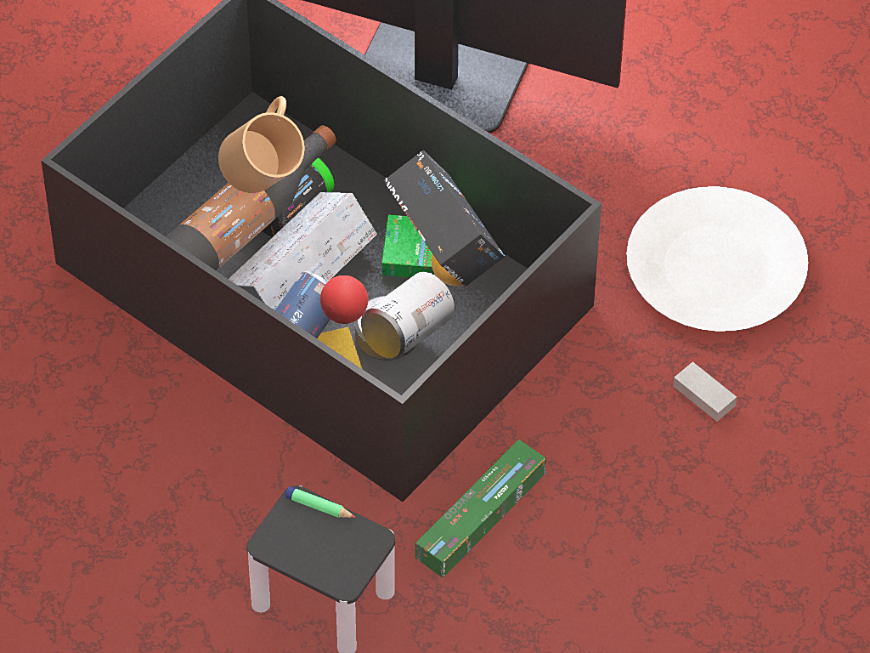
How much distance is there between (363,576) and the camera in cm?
399.8

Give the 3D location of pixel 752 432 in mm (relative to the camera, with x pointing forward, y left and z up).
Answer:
(4282, -410, -137)

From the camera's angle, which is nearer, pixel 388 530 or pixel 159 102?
pixel 388 530

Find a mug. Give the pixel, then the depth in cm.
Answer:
(262, 150), 432.1 cm

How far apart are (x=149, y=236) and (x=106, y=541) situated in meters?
0.388

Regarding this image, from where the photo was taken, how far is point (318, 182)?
4433 mm

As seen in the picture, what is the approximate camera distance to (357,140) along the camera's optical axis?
4506 mm

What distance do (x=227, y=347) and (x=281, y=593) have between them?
13.28 inches

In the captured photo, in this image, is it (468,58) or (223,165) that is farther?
(468,58)

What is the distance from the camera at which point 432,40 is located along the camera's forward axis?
178.49 inches

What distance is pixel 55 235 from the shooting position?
14.362ft

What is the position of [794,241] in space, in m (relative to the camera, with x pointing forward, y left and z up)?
(4.441, -0.482, 0.114)

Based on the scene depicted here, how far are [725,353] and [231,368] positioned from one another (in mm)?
648

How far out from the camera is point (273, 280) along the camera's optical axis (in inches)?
169.63

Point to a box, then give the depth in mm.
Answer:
(307,247), 4339 mm

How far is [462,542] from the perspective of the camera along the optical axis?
13.571 feet

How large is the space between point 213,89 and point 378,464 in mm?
636

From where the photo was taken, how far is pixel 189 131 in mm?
4521
